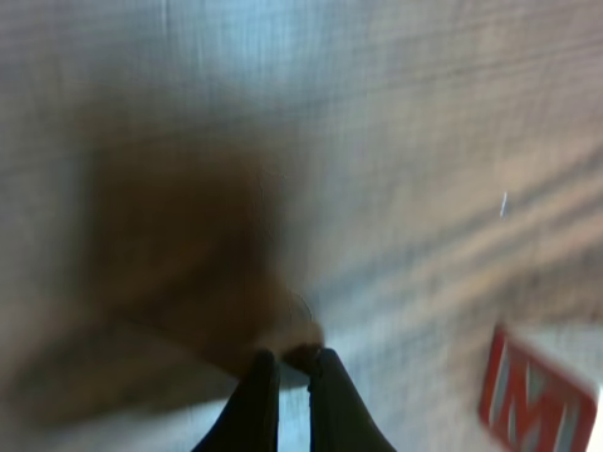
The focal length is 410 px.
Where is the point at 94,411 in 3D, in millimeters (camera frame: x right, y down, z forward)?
(-46, 41, 88)

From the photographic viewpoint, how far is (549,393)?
3.76 inches

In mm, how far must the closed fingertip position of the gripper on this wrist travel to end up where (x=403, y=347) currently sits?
31

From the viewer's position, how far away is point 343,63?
0.273 ft

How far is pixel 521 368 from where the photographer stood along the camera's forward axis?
0.10 m

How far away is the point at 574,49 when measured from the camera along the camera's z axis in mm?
94

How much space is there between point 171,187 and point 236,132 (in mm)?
17

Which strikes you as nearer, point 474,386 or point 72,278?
point 72,278

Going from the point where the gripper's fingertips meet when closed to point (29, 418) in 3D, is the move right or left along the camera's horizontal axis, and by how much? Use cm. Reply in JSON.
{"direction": "left", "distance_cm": 5.5}

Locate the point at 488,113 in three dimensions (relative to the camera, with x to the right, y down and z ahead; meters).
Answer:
(0.042, -0.025, 0.093)

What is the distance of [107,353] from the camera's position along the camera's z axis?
8.6 centimetres

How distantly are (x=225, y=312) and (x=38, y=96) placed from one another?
0.183 ft

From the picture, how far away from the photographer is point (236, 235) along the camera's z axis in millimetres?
86

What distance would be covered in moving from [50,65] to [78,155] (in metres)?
0.02

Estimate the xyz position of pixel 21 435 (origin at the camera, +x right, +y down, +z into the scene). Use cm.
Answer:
(-6.1, 4.6, 8.6)

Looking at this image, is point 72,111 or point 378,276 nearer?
point 72,111

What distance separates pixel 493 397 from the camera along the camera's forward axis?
0.11 meters

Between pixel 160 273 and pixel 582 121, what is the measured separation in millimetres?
103

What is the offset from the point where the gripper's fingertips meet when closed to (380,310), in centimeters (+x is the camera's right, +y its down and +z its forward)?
(2.3, -1.4, 0.3)

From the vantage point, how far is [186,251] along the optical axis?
0.278 ft

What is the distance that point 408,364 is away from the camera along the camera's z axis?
10.4cm

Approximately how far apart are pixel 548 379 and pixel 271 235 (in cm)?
7.3

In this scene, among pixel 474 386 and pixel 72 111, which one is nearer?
pixel 72 111

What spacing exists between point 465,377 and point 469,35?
0.08 meters
